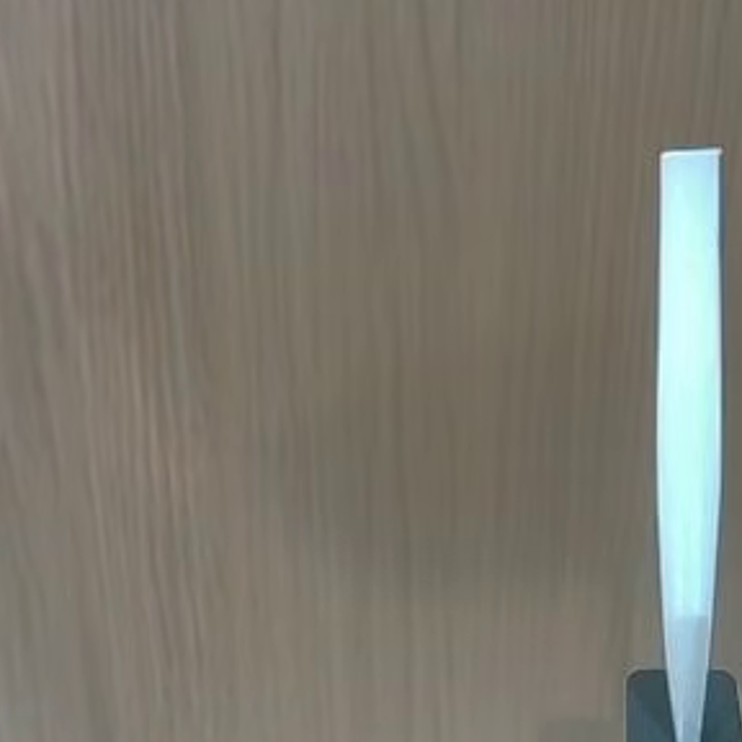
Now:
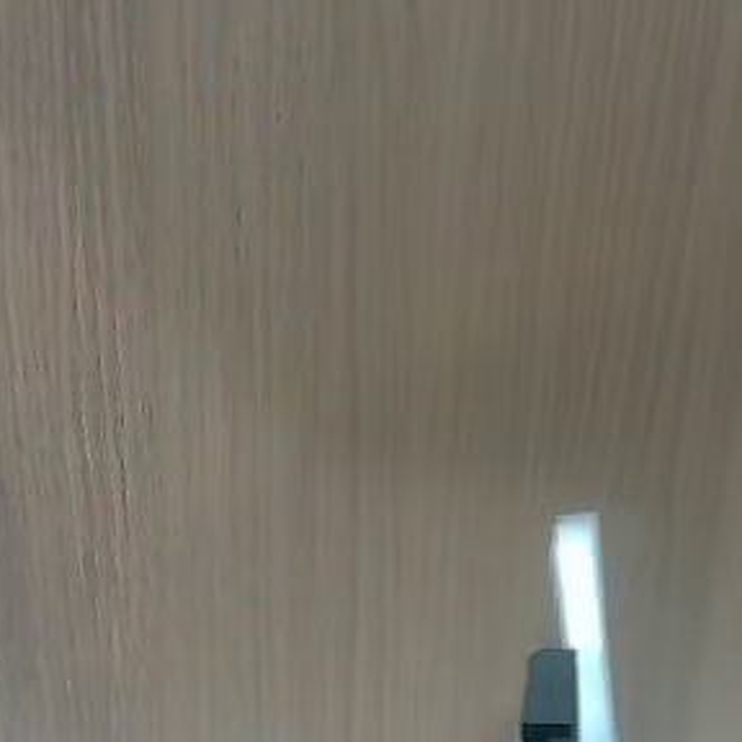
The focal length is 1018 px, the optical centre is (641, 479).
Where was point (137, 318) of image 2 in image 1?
[205, 475]
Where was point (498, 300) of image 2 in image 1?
[537, 423]
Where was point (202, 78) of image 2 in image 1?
[258, 255]
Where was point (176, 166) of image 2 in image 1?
[236, 336]
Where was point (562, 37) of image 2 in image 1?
[590, 178]
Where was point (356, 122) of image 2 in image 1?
[400, 278]
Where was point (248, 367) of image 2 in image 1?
[307, 508]
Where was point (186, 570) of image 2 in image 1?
[256, 696]
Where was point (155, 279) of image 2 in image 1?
[221, 439]
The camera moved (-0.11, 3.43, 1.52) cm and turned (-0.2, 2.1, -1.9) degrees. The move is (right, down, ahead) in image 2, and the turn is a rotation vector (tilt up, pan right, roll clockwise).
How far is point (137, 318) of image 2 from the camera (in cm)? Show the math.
Match in image 1: (205, 475)
Lens distortion: small
With the camera's turn undone = (205, 475) rotated by (0.2, -2.1, 1.9) degrees = (161, 456)
Parallax in y = 456 - 318 = 138 px
Pixels from centre = 456 - 479 = -23 px
Depth = (focal length · move down - pixels from centre · move ahead) / parallax = (1018 · 3.43 - (-23) · 1.52) / 138 = (3491.74 - (-34.96)) / 138 = 3526.7 / 138 = 25.6 cm
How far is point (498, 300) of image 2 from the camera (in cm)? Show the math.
Match in image 1: (537, 423)
Lens distortion: small
With the camera's turn undone = (537, 423) rotated by (0.2, -2.1, 1.9) degrees = (501, 415)
Parallax in y = 415 - 300 = 115 px
Pixels from centre = 415 - 479 = -64 px
Depth = (focal length · move down - pixels from centre · move ahead) / parallax = (1018 · 3.43 - (-64) · 1.52) / 115 = (3491.74 - (-97.28)) / 115 = 3589.02 / 115 = 31.2 cm
